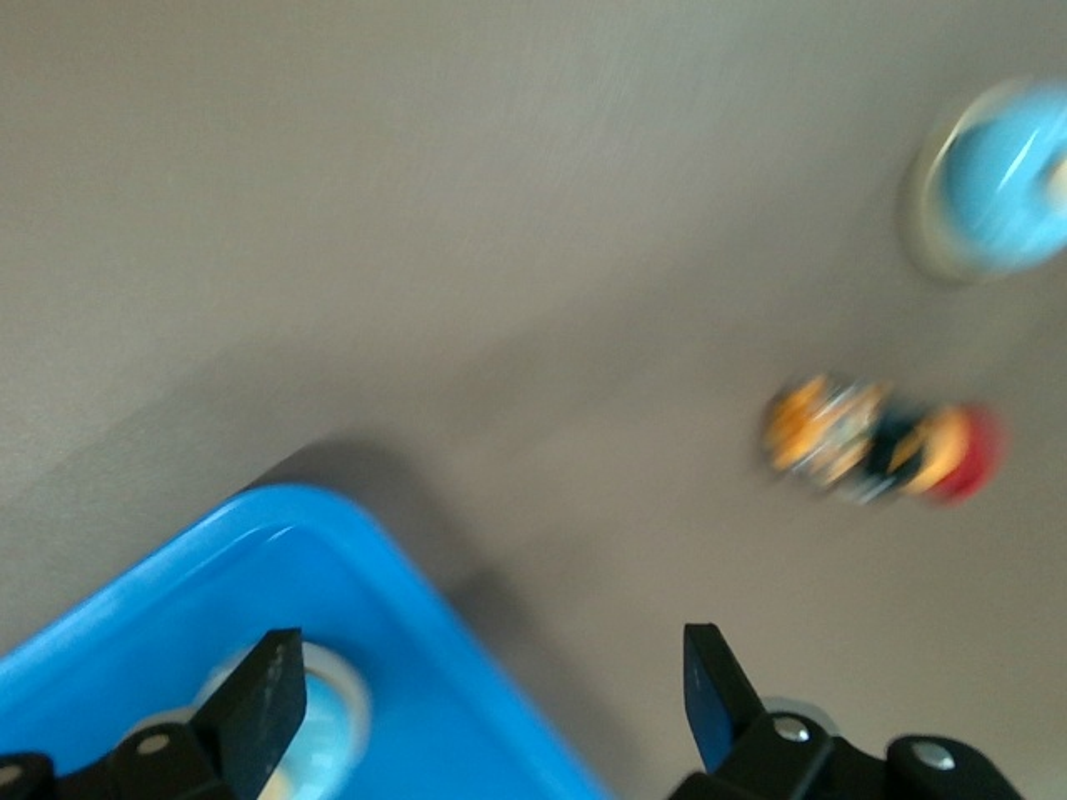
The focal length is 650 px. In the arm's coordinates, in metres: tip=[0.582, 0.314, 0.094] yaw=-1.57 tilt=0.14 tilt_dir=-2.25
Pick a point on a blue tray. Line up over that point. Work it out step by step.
Blue tray: pixel (287, 557)
Spot straight below the gripper: (480, 501)
Gap right in the image ≈ -0.076 m
Gap up in the image ≈ -0.017 m
Image right, in the arm's axes = (cos(yaw), sin(yaw)) = (cos(-1.57), sin(-1.57)) = (0.001, -1.000)
Image up, in the arm's axes = (-sin(yaw), cos(yaw)) = (1.000, 0.001)
Move = gap right · image right + gap up · image up = -0.076 · (0.001, -1.000) + (-0.017) · (1.000, 0.001) = (-0.017, 0.076) m
Goal = tip + move = (0.582, 0.314) + (-0.017, 0.076) = (0.565, 0.390) m
Distance to move = √((-0.017)² + 0.076²) = 0.078 m
Already lined up (within 0.02 m)? 0.078 ≥ 0.02, so no
